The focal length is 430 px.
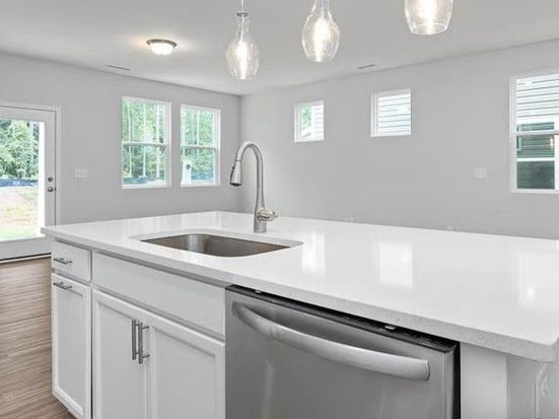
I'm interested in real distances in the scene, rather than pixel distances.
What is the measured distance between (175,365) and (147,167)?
589cm

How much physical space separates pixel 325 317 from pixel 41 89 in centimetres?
597

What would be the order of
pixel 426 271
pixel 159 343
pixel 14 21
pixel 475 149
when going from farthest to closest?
pixel 475 149
pixel 14 21
pixel 159 343
pixel 426 271

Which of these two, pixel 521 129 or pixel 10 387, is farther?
pixel 521 129

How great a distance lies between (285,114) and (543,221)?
4.31m

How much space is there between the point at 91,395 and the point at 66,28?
3852mm

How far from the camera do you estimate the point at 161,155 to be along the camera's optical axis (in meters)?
7.10

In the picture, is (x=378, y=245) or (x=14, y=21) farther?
(x=14, y=21)

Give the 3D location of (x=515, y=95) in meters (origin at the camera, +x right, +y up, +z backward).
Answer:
(2.79, 1.34, -4.78)

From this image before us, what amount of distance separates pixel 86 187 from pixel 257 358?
18.8ft

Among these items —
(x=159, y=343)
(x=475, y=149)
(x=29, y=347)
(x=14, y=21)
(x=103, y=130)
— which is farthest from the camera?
(x=103, y=130)

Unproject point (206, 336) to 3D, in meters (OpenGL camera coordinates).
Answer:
(-0.21, -0.37, -1.30)

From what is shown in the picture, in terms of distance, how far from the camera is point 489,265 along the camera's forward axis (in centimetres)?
119

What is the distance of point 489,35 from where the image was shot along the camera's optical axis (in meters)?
4.27

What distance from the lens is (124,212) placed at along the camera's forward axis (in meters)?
6.65

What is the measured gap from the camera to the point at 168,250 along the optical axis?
4.97ft

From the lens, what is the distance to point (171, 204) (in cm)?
728

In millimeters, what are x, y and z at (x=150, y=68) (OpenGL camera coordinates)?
(-1788, 1980, -5993)

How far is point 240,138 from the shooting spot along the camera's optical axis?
8.23 meters

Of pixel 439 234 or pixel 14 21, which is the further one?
pixel 14 21

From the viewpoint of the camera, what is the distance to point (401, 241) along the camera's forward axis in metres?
1.59

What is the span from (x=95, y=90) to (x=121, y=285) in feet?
17.6

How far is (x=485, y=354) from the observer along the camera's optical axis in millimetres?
755
